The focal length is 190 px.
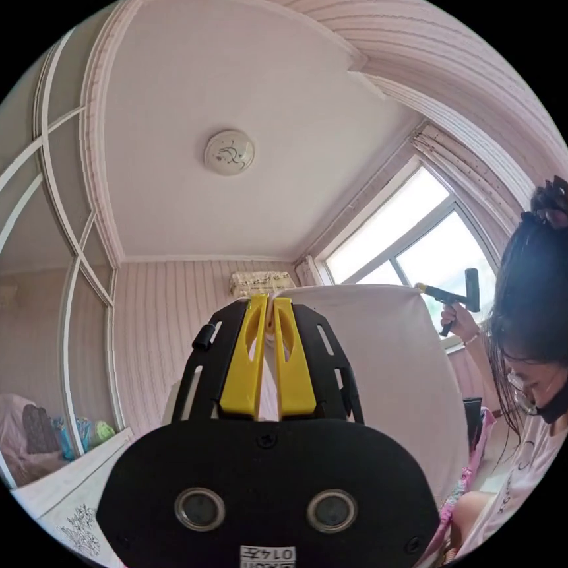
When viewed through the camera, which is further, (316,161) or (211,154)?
(316,161)

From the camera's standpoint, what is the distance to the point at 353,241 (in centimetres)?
348.6

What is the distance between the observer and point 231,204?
221.4 centimetres

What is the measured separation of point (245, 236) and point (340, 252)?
1.994 meters

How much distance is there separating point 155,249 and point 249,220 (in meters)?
1.475

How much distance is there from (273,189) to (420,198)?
7.614 feet

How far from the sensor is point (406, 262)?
8.693 feet

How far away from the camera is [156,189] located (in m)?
1.606

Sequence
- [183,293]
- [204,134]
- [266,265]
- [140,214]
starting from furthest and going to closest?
[266,265], [183,293], [140,214], [204,134]

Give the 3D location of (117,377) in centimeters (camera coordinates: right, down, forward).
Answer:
(-209.5, 115.0, 156.2)

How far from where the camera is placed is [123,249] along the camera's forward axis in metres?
2.056

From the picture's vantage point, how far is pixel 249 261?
11.206ft

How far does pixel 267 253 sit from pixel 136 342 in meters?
2.599

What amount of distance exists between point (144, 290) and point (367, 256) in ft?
12.359

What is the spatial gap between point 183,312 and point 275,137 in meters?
2.508

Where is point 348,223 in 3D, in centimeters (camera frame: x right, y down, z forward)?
(113.4, -106.4, 307.0)

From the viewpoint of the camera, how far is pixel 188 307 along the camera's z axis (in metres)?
2.496

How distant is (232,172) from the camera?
69.07 inches

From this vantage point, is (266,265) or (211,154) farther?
(266,265)

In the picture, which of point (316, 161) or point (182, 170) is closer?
point (182, 170)

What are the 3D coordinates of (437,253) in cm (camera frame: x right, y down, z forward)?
(230.4, -48.4, 224.2)

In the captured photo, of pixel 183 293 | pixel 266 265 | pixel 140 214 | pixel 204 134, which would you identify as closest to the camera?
pixel 204 134

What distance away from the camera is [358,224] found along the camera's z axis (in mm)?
3197
